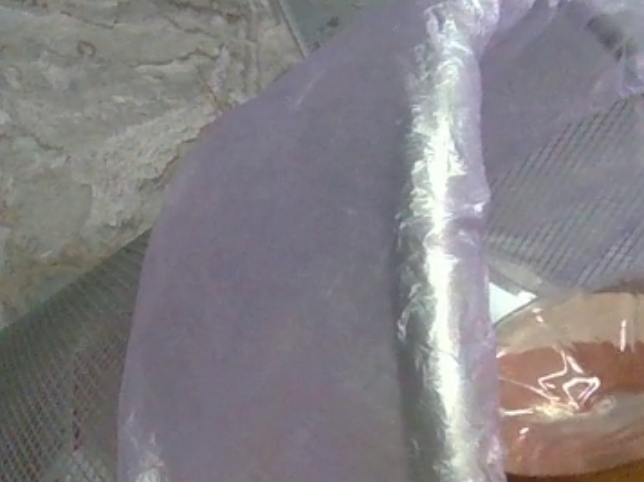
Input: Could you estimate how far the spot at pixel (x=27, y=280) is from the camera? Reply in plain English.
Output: Close to 35.2 cm.
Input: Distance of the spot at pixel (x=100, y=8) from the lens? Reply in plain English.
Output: It's about 45.9 cm away.
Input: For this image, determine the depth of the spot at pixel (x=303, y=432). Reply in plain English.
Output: Roughly 9.7 cm.
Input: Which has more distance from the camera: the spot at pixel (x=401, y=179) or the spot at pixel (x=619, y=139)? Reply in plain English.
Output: The spot at pixel (x=619, y=139) is further.
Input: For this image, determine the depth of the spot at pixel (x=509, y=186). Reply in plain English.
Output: That's 26.9 cm.
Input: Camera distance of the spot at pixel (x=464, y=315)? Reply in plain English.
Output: 9.0 cm, roughly.
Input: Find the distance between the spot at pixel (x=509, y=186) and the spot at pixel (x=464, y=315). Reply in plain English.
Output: It's about 18.8 cm.
